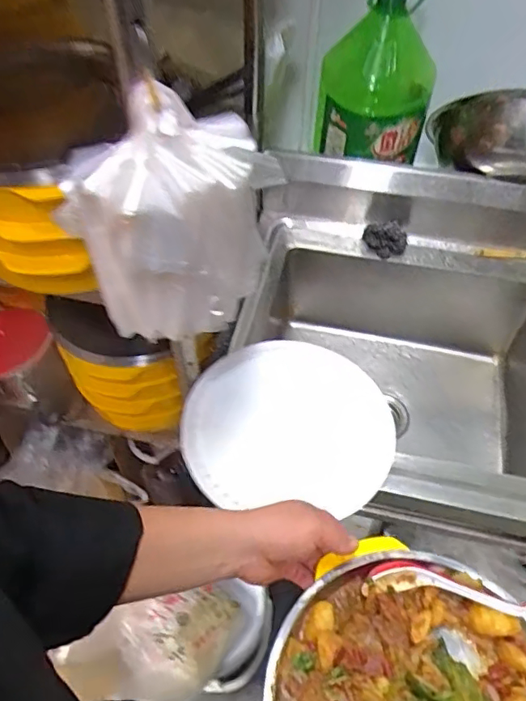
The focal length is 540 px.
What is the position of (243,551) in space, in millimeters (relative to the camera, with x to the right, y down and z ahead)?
(-18, 190, 515)

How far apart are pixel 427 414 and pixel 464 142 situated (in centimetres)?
60.1

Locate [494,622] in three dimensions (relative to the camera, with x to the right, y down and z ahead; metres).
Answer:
(0.230, 0.269, 0.540)

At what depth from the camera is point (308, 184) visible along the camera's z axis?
3.587 ft

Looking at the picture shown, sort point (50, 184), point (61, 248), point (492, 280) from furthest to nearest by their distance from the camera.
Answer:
point (492, 280), point (61, 248), point (50, 184)

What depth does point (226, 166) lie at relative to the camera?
0.490 meters

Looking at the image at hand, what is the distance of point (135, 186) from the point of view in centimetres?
46.1

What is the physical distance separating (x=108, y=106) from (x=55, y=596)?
2.190 feet

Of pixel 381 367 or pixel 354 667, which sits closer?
pixel 354 667

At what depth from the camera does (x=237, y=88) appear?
0.892m

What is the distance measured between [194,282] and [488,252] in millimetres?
757

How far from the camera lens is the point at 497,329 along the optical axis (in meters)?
1.159

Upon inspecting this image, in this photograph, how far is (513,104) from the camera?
0.952m

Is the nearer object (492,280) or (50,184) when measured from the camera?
(50,184)

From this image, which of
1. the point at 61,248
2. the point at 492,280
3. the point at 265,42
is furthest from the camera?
the point at 492,280

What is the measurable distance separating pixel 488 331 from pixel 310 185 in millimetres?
490

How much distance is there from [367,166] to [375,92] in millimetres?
130

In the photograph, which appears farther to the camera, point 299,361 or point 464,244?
point 464,244

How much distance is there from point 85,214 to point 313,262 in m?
0.712

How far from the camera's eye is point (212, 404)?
89.3 centimetres

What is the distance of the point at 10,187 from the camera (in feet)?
1.900

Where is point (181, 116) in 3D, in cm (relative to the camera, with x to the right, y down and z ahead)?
(-7.4, -21.2, 49.3)

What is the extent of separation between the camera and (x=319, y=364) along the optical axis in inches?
35.57
